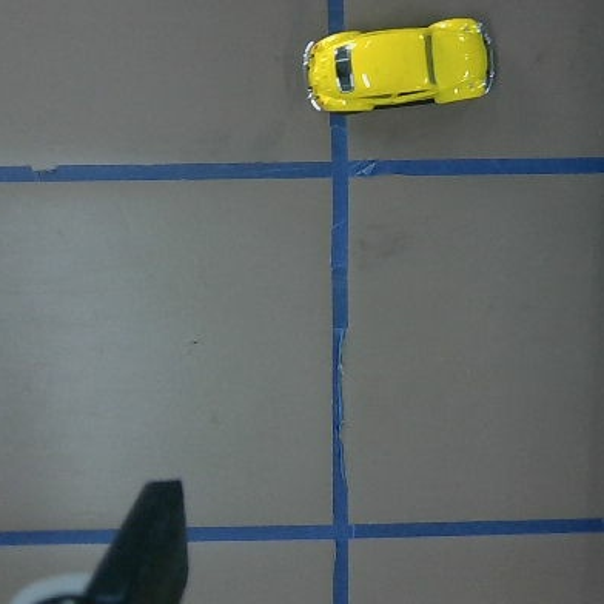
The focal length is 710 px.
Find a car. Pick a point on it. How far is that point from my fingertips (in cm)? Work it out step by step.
Where the fingertips would meet: at (399, 497), depth ≈ 16.0 cm
Car: at (439, 63), depth ≈ 41.0 cm
Forward = object depth − fingertip depth = 41.0 − 16.0 = 25.0 cm
Right of the fingertips ≈ 4.0 cm
Down from the fingertips ≈ -15.5 cm
Straight-line distance = √(forward² + right² + down²) = √(25.0² + 4.0² + (-15.5)²) = 29.7 cm
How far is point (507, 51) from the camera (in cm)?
44.4
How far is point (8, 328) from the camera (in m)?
0.455
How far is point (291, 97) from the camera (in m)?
0.444
